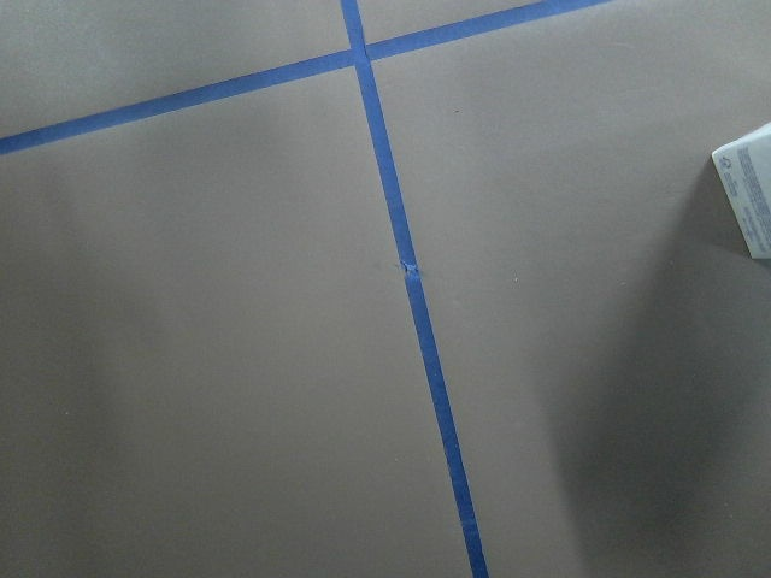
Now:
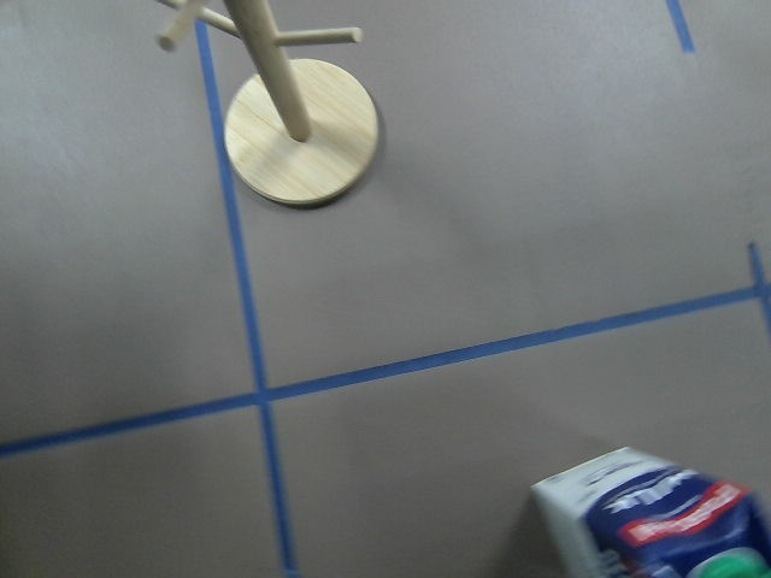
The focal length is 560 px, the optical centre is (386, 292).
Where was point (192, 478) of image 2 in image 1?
[280, 161]
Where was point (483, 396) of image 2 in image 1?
[649, 42]
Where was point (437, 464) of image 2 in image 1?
[589, 130]
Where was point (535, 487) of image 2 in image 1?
[720, 150]
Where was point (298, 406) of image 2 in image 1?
[408, 65]
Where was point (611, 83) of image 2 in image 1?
out of view
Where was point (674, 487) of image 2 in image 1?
out of view
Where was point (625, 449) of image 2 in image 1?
out of view
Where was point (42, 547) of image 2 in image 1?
[105, 251]
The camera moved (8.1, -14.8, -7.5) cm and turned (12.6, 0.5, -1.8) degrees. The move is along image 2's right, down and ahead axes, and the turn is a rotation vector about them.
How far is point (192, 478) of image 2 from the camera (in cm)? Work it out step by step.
Same point in image 1: (280, 161)
Lens distortion: small
With the camera's turn undone = (280, 161) rotated by (-12.6, -0.5, 1.8) degrees = (280, 283)
Disparity in y = 283 − 478 = -195 px
Pixels from centre = 283 − 292 = -9 px
Depth = (focal length × move down − pixels from centre × move ahead) / disparity = (560 × (-14.8) − (-9) × (-7.5)) / (-195) = (-8288 − 67.5) / (-195) = -8355.5 / (-195) = 42.8 cm
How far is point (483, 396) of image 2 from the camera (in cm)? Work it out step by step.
Same point in image 1: (649, 42)
Lens distortion: small
With the camera's turn undone = (649, 42) rotated by (-12.6, -0.5, 1.8) degrees = (631, 187)
Disparity in y = 187 − 396 = -209 px
Pixels from centre = 187 − 292 = -105 px
Depth = (focal length × move down − pixels from centre × move ahead) / disparity = (560 × (-14.8) − (-105) × (-7.5)) / (-209) = (-8288 − 787.5) / (-209) = -9075.5 / (-209) = 43.4 cm
